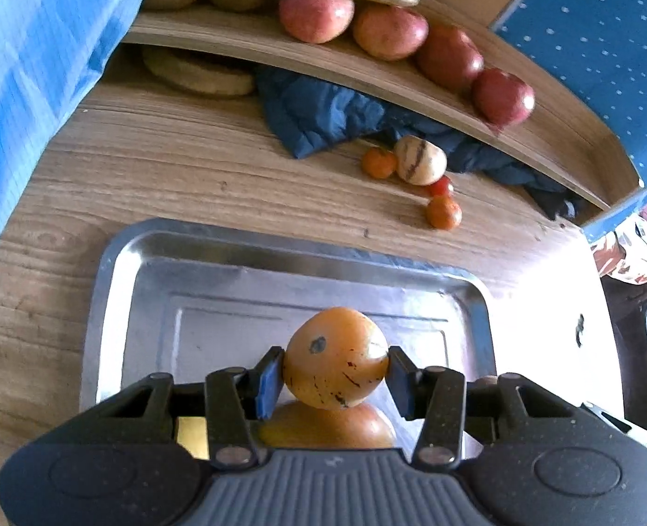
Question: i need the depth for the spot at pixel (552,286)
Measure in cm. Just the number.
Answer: 34.4

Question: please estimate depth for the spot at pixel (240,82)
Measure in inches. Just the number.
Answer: 10.7

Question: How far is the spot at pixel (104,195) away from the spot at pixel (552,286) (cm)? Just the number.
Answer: 45.5

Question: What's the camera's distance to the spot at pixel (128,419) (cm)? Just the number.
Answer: 6.5

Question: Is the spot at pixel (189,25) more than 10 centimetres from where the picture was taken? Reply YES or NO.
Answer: YES.

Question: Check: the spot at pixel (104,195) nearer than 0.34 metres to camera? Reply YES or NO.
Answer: YES.

